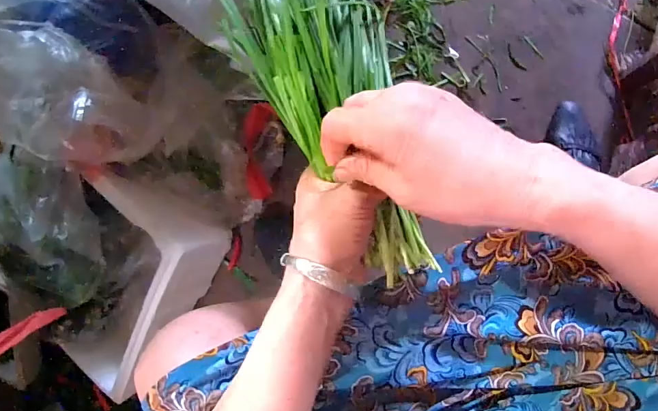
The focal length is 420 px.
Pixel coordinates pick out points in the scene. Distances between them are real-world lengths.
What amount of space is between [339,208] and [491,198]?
0.10 meters

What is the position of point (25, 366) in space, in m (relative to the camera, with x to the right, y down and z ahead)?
(-0.854, 0.396, 0.876)

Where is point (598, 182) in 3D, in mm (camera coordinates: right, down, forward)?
(136, -17, 184)

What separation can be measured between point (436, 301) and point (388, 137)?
19.0cm

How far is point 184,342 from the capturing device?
0.35 metres

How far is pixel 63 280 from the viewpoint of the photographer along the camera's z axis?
616mm

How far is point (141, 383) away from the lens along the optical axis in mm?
325

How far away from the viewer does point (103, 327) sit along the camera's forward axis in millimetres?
753

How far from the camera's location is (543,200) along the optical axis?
7.50 inches

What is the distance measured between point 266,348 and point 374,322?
0.12 meters

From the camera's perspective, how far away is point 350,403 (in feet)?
1.17

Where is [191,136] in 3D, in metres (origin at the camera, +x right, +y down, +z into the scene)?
(-0.237, -0.126, 0.699)

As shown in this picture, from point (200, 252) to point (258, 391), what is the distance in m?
0.48

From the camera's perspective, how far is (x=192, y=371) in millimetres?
315

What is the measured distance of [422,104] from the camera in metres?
0.21

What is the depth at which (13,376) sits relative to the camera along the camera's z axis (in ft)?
2.93
